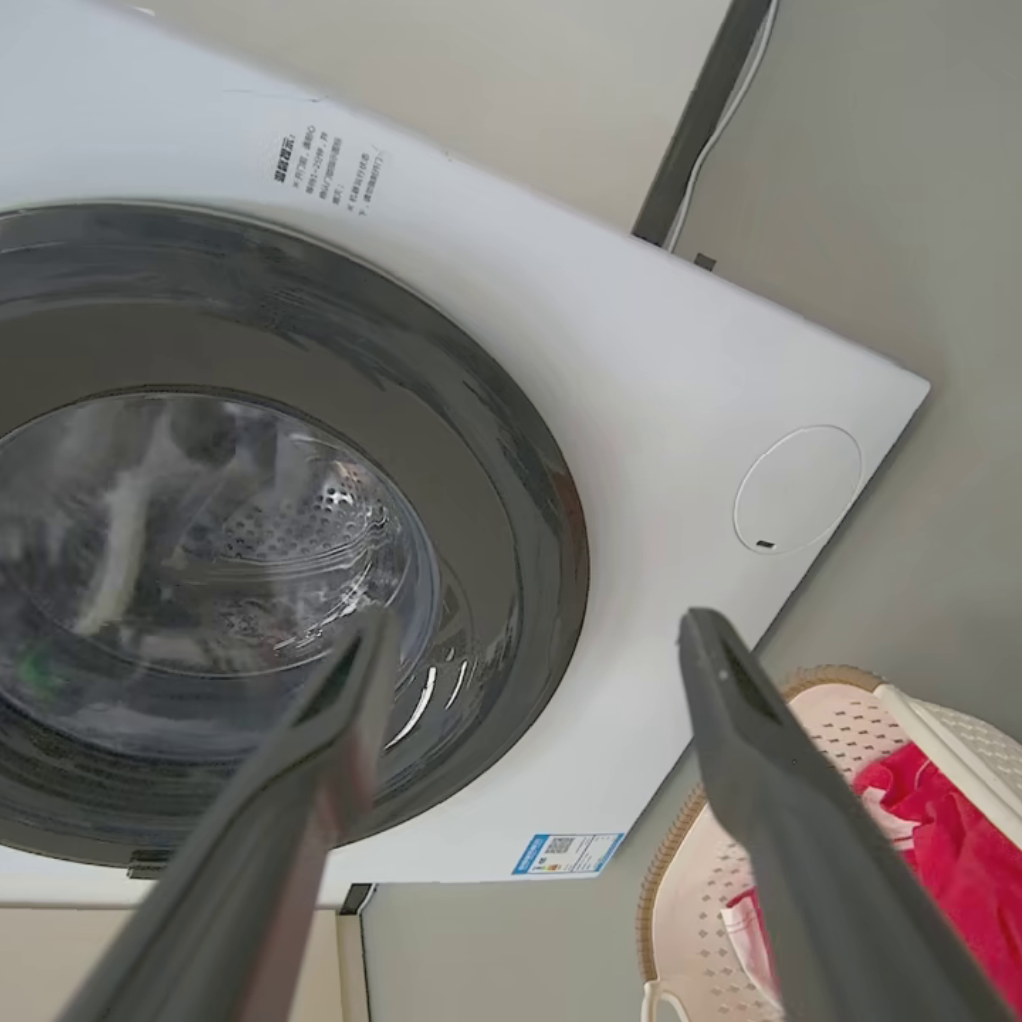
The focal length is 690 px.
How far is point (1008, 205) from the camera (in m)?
0.487
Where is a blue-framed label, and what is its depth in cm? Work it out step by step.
Position in the image: (559, 853)
Endpoints: (520, 856), (613, 852)
Span in pixels = sqrt((613 - 520)^2 + (856 - 852)^2) = 93 px
True span ≈ 10.3 cm
Depth = focal length * true span / span in pixels = 690 * 10.3 / 93 = 76.4 cm
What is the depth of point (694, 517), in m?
0.510
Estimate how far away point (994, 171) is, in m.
0.502
